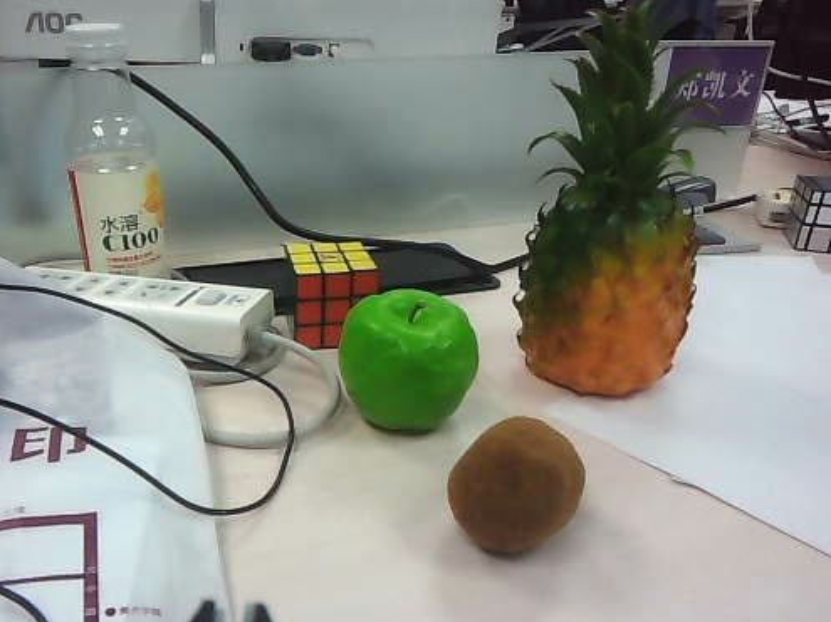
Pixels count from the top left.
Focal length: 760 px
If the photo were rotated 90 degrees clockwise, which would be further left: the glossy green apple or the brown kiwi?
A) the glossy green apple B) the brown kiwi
B)

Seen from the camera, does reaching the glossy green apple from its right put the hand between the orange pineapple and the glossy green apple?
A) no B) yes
B)

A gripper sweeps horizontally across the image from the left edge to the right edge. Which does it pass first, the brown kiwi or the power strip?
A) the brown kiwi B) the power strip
B)

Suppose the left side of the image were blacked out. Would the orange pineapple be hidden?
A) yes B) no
B)

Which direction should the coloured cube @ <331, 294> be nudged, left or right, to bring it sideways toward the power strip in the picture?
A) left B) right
A)

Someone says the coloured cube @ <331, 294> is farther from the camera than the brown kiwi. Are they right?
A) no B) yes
B)

